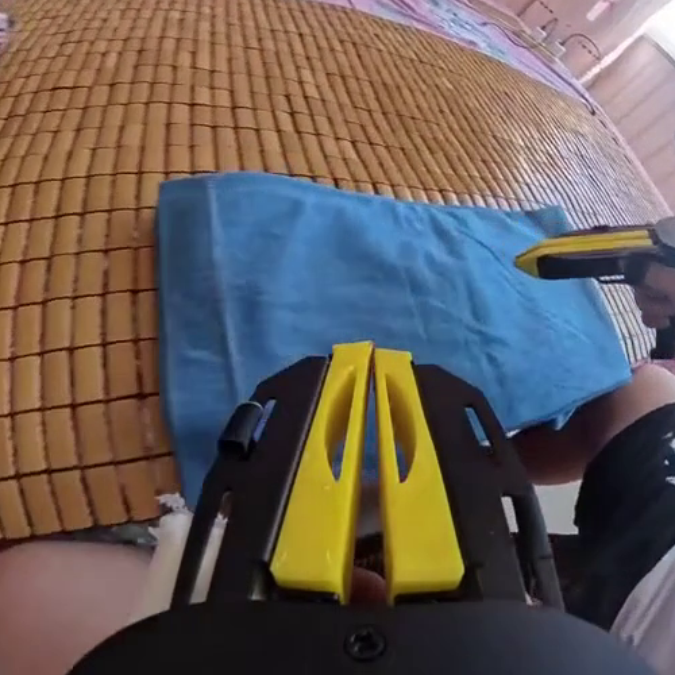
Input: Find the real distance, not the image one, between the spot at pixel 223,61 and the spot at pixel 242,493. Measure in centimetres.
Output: About 59.6 centimetres apart.
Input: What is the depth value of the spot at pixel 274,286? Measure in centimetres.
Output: About 32.7 centimetres from the camera.
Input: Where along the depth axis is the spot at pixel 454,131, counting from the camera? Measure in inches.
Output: The spot at pixel 454,131 sits about 22.7 inches away.
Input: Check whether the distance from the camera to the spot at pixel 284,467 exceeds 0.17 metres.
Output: no
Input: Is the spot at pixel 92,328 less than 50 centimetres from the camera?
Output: yes
